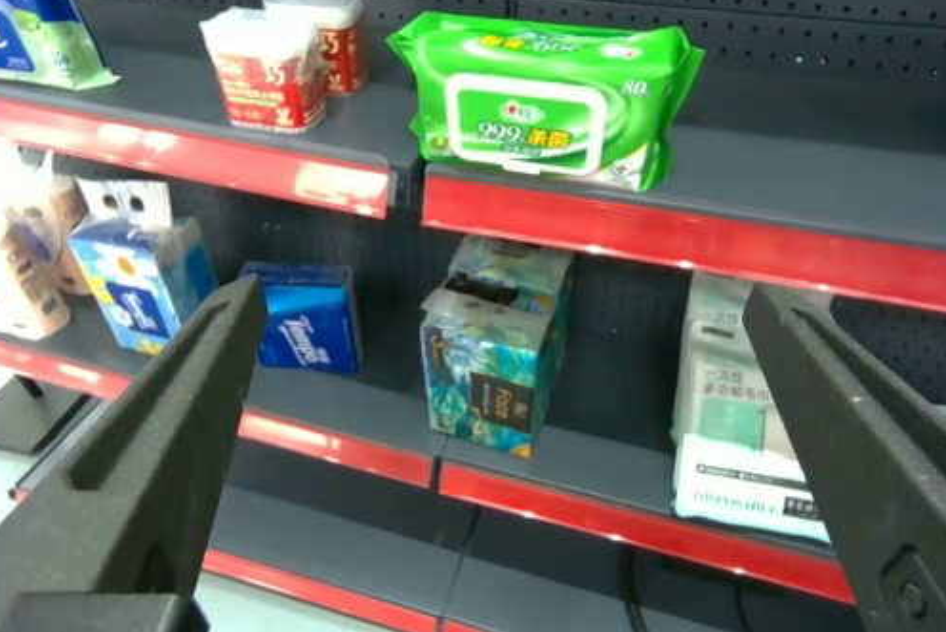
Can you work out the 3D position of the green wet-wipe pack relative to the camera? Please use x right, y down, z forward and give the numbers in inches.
(2.3, -6.0, 16.7)
